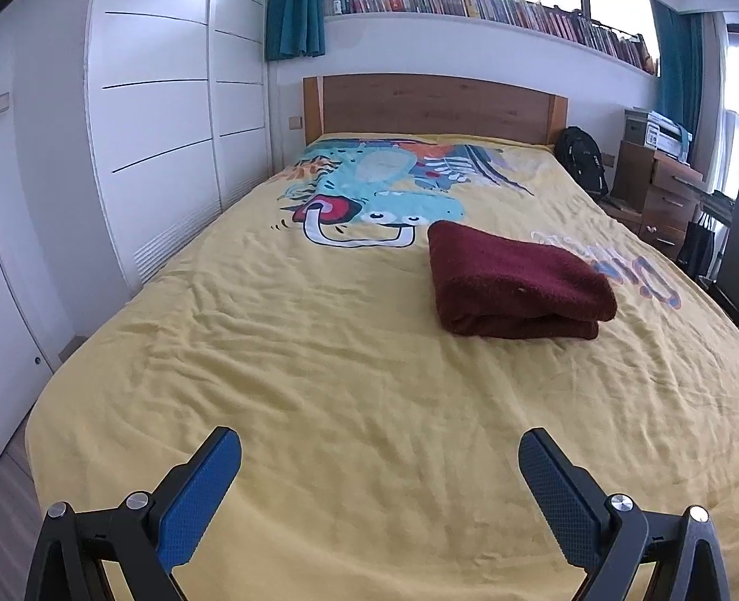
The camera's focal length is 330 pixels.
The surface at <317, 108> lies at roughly 176cm from the camera.
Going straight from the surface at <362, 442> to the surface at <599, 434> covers 27cm.
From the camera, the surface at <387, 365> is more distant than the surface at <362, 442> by 8cm.
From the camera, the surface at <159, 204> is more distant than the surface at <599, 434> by 73cm.
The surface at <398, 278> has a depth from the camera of 56cm.
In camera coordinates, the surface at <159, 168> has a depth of 98cm.
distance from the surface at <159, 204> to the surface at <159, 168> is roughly 14cm
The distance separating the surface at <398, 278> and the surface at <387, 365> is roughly 20cm.
